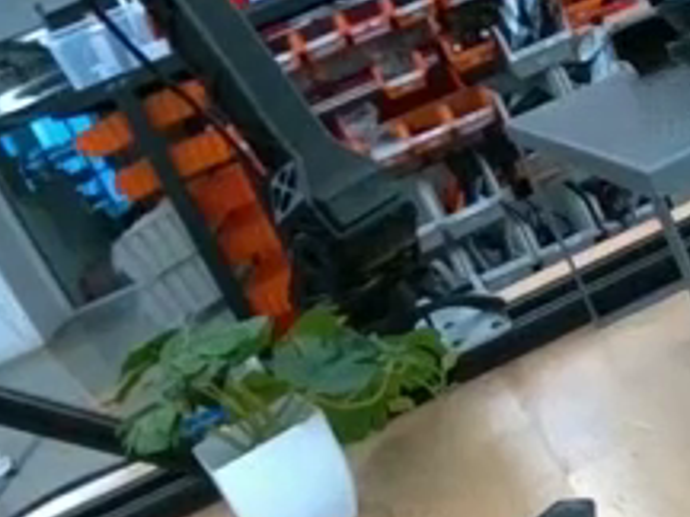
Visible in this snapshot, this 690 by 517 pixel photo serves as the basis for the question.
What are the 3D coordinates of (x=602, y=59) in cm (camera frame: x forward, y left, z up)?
(226.2, -56.1, 44.3)

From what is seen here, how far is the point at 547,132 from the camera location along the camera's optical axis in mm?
578

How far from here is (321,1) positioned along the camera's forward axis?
2.296 m

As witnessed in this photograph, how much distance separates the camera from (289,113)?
0.717 meters

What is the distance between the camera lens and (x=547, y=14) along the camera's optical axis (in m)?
2.286

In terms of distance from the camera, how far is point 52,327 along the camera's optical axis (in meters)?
5.317

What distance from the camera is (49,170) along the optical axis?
524.8 centimetres

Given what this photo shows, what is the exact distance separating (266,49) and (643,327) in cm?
30.9

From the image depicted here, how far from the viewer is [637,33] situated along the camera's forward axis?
61.2cm

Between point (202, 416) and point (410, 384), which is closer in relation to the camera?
point (202, 416)

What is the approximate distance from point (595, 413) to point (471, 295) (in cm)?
21.3

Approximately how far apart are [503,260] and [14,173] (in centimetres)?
336.7

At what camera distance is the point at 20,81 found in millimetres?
5250

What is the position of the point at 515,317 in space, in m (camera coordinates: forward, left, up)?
(0.756, -0.124, -0.043)

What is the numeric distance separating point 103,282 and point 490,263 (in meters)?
3.222

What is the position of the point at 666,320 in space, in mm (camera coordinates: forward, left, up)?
(666, -212, -40)

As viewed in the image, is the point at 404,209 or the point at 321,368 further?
the point at 404,209

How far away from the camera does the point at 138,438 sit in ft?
1.863

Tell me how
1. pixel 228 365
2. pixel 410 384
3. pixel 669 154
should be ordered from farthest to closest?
pixel 410 384 → pixel 228 365 → pixel 669 154

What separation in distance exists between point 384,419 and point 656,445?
0.815 feet

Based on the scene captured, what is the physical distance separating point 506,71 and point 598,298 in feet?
5.417

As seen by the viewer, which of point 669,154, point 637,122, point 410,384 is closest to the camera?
point 669,154

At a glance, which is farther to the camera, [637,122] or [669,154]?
[637,122]
